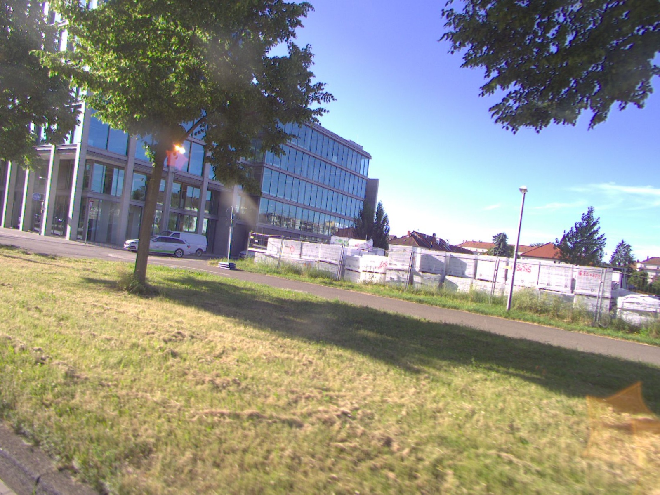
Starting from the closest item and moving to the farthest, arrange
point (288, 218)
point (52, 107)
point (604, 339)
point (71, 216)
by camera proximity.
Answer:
point (604, 339) < point (52, 107) < point (71, 216) < point (288, 218)

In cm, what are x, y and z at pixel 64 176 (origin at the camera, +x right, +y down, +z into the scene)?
(-2406, -620, 3744)

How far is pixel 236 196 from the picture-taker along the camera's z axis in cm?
4541

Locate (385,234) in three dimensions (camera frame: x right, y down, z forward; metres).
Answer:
(4.69, -1.02, 34.53)

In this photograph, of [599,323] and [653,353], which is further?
[599,323]

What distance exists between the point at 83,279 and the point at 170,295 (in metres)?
2.99

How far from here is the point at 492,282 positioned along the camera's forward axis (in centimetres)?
1697

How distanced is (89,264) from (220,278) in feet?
15.2

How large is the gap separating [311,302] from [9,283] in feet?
22.1

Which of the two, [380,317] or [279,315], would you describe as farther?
[380,317]

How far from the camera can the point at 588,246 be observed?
27.9m

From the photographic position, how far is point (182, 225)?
44301 mm

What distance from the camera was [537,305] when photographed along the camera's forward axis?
14.5m

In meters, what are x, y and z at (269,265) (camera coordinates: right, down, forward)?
(-3.22, 0.90, 21.84)

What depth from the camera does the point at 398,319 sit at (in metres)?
10.4

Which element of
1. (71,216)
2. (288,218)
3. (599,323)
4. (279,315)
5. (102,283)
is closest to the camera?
(279,315)

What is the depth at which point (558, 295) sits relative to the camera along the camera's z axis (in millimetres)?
14938

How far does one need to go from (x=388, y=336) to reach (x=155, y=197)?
587 cm

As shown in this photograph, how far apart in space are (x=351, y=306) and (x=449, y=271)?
8060 millimetres

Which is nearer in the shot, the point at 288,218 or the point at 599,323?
the point at 599,323

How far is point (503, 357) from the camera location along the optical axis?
298 inches

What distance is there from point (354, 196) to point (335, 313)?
181ft

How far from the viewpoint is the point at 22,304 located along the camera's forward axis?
6039mm
